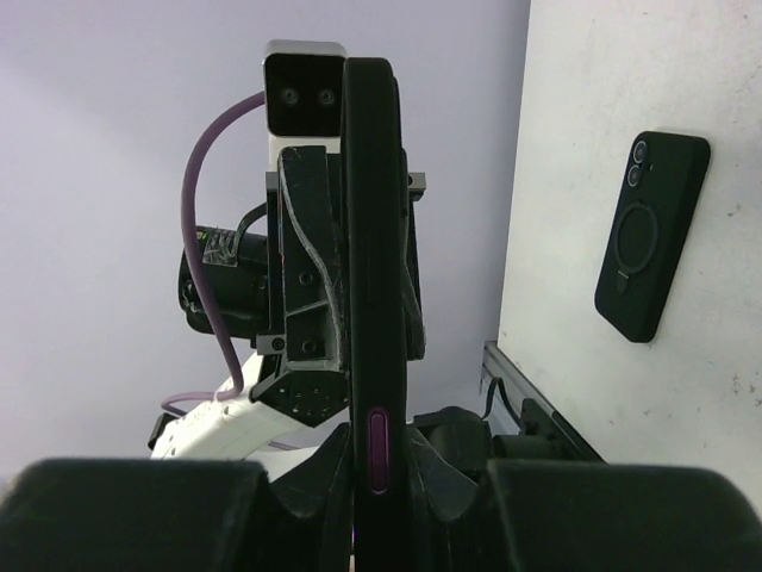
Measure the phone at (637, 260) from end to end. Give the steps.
Physical size ≈ 14.7 cm
Endpoints: (617, 329), (676, 134)
Size in pixels = √((676 − 617)² + (329 − 134)²) = 204 px
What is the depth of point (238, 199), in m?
0.621
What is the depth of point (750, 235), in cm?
25.1
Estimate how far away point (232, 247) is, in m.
0.284
